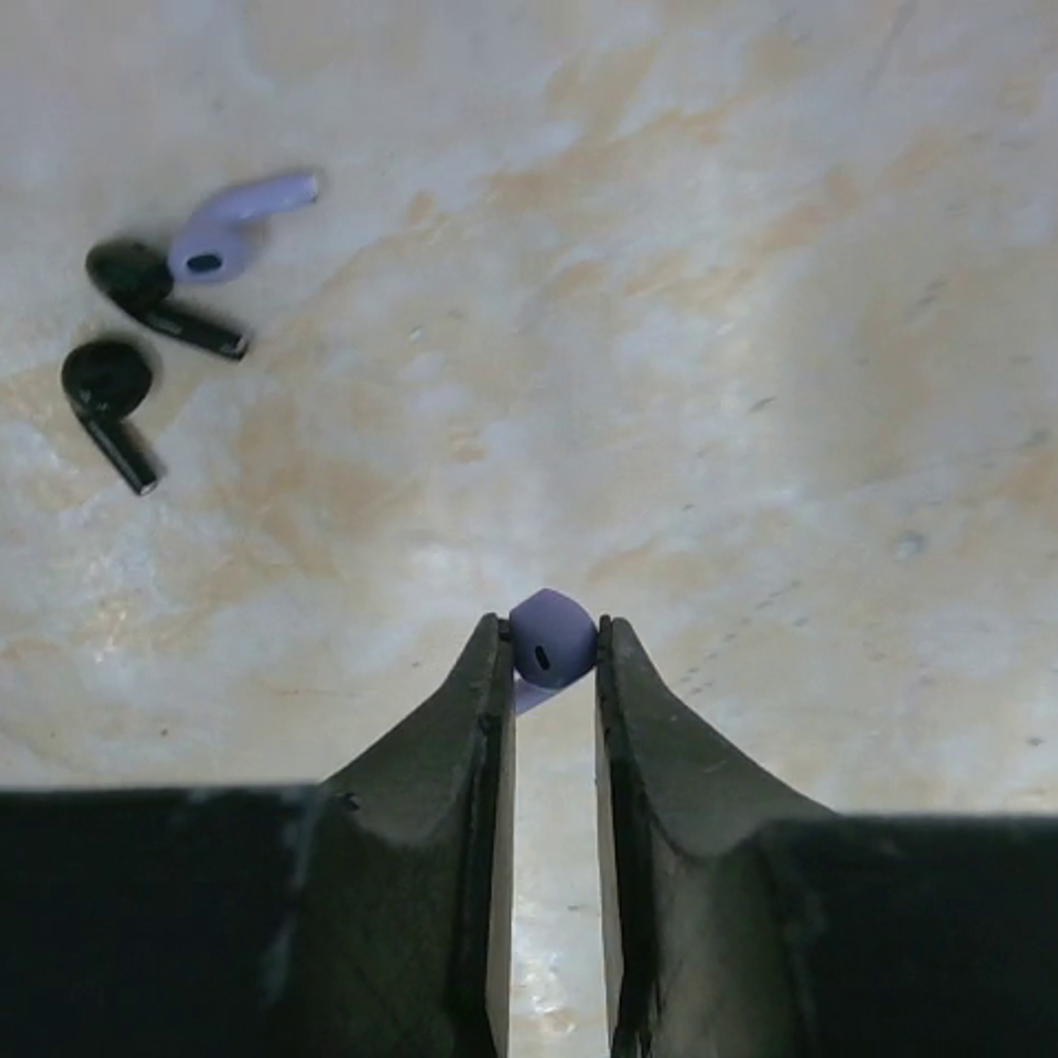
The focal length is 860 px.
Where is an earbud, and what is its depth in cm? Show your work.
Position in the image: (208, 252)
Opposite edges: (179, 281), (285, 175)
Apparent size = √((285 − 179)² + (281 − 175)²) = 150 px
Real size ≈ 3.0 cm
Depth = focal length × real size ÷ apparent size = 860 × 3.0 ÷ 150 = 17.2 cm
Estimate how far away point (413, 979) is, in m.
0.056
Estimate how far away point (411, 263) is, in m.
0.182
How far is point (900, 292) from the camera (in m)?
0.205
